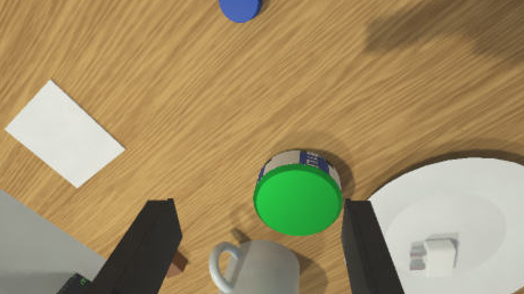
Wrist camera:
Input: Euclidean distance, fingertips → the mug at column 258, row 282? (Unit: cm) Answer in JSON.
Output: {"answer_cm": 23}
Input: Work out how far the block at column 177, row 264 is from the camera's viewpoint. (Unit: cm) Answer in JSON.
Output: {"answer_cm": 36}
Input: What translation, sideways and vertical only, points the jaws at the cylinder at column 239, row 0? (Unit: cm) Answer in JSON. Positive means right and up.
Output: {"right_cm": -3, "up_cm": 6}
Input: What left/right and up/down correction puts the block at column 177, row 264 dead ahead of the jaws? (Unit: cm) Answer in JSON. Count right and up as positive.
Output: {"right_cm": -13, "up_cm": -23}
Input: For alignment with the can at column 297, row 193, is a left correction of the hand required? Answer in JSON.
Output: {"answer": false}
